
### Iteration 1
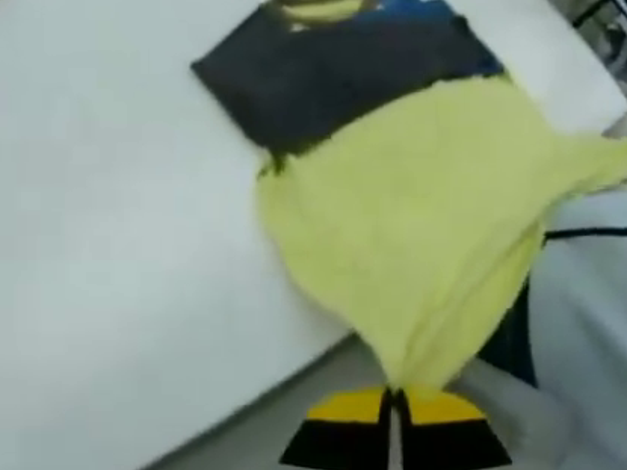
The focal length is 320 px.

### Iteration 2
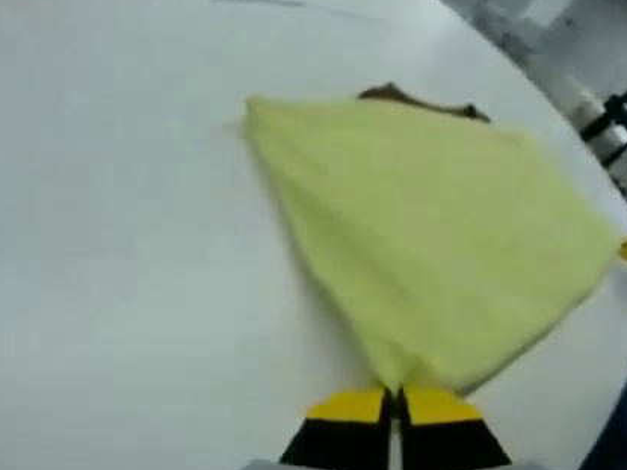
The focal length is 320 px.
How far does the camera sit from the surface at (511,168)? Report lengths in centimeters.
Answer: 27 centimetres
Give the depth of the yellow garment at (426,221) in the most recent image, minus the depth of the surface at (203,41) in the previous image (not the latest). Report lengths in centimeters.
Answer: -10 centimetres
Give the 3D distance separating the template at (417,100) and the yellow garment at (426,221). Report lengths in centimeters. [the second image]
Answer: 16 centimetres
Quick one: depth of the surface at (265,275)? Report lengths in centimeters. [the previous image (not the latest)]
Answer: 24 centimetres
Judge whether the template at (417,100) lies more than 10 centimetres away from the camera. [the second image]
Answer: yes
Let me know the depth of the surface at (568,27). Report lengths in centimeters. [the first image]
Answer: 41 centimetres
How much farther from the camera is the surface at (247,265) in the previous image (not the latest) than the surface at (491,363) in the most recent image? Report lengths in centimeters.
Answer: 10 centimetres
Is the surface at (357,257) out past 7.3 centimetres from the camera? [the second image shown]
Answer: yes
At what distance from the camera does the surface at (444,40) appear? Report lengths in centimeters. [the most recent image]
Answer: 49 centimetres
